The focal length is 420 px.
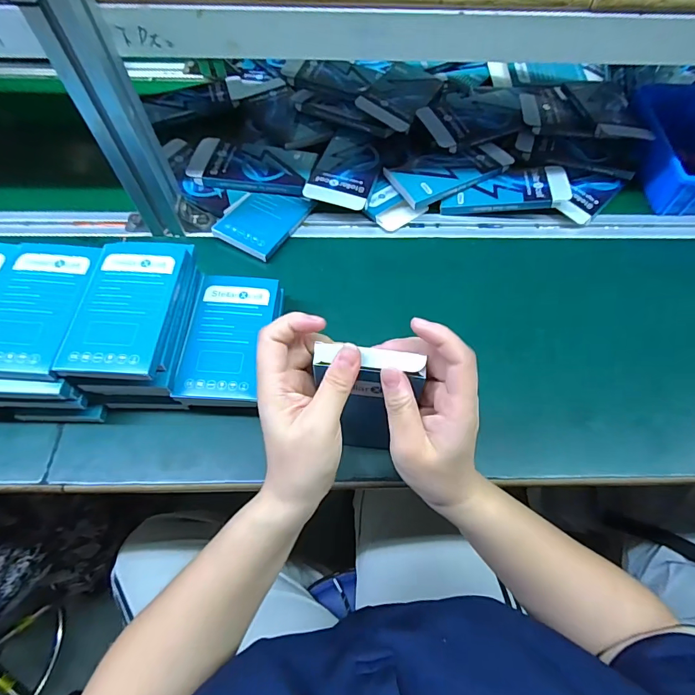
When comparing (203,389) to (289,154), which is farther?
(289,154)

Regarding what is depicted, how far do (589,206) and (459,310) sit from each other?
0.746 ft

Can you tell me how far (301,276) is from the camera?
0.500m

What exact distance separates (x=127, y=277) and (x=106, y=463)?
172 mm

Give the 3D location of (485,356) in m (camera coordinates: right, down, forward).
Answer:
(0.154, 0.010, 0.456)

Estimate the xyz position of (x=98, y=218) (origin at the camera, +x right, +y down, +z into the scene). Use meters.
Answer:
(-0.317, -0.165, 0.556)

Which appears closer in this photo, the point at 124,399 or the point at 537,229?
the point at 124,399

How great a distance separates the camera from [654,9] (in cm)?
34.9

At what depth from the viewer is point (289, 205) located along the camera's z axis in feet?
1.736

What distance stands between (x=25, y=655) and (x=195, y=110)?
1.058 metres

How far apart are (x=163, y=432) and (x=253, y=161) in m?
0.356

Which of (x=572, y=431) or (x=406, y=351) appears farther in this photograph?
(x=572, y=431)

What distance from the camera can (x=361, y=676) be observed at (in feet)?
0.800

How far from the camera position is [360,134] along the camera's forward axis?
580mm

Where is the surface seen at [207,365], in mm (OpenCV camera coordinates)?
(-130, 17, 397)

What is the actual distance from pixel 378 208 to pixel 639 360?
1.136ft

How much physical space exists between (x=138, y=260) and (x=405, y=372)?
0.921ft

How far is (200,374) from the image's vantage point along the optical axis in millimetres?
391

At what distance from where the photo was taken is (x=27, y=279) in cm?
39.2

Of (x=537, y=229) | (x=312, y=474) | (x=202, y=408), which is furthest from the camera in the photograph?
(x=537, y=229)

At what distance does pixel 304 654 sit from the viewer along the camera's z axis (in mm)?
276

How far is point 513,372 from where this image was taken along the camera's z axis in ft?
1.437

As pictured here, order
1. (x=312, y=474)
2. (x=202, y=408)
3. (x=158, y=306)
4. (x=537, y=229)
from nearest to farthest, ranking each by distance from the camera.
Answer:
1. (x=312, y=474)
2. (x=158, y=306)
3. (x=202, y=408)
4. (x=537, y=229)
